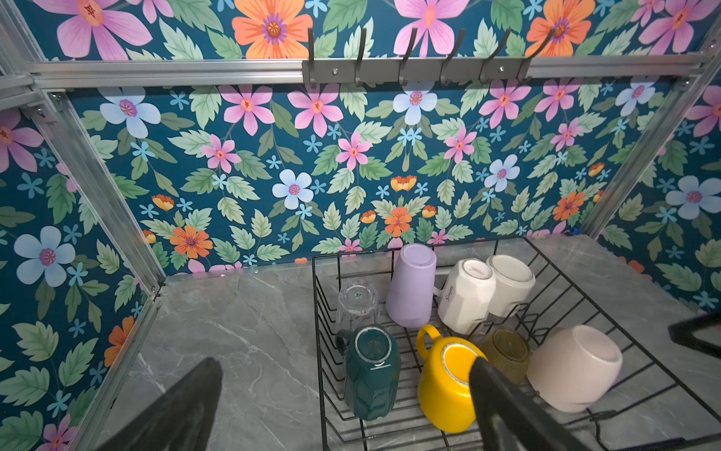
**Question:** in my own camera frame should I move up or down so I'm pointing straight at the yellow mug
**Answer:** Looks like down.

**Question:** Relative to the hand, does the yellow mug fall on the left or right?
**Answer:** Right, judging by the image.

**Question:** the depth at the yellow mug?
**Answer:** That's 30.5 cm.

